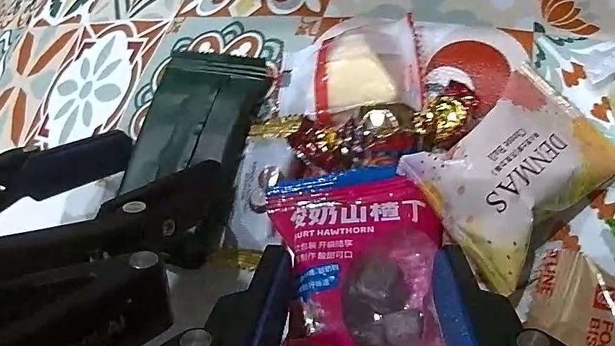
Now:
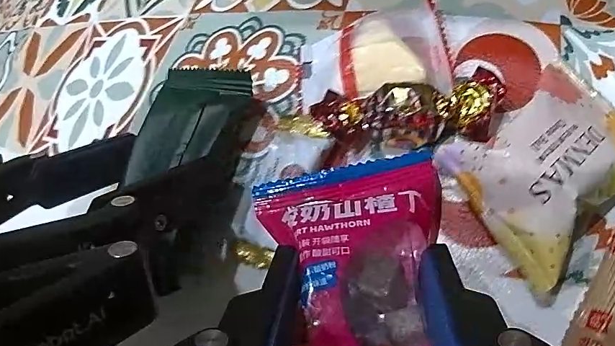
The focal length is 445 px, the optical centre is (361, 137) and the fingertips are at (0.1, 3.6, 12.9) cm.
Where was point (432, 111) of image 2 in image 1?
[410, 129]
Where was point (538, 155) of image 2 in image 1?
[495, 165]
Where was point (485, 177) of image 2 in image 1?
[444, 187]
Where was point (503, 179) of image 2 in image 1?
[461, 189]
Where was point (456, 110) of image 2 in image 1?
[432, 126]
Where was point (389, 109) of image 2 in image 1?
[367, 133]
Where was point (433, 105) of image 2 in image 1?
[410, 124]
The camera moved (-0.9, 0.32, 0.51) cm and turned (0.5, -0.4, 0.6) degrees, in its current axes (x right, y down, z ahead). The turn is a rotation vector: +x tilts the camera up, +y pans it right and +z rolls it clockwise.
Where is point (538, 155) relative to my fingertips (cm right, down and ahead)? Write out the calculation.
Match in image 1: (495, 165)
Lens distortion: too large to triangulate
Depth ≈ 11.1 cm
Right of the camera ≈ 4.7 cm
Down from the camera ≈ 0.5 cm
From the fingertips = (right, down, depth) - fingertips = (4.7, 0.5, 11.1) - (0.1, 3.6, 12.9) = (4.6, -3.1, -1.8) cm
Between the fingers? no
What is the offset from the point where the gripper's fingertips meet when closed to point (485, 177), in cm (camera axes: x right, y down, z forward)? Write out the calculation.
Match in image 1: (444, 187)
Lens distortion: small
With the camera's turn undone = (444, 187) rotated by (-0.5, 0.4, -0.6) degrees = (448, 190)
Disparity in x = 448 - 485 = -37 px
Pixels from centre = 448 - 361 = 87 px
Depth = (focal length · move right - pixels from centre · move ahead) / disparity = (445 · (-0.9) - 87 · 0.51) / (-37) = (-400.5 - 44.37) / (-37) = -444.87 / (-37) = 12.0 cm
Right of the camera ≈ 3.5 cm
Down from the camera ≈ 1.1 cm
From the fingertips = (right, down, depth) - fingertips = (3.5, 1.1, 12.0) - (0.1, 3.6, 12.9) = (3.4, -2.5, -0.9) cm
Between the fingers? no
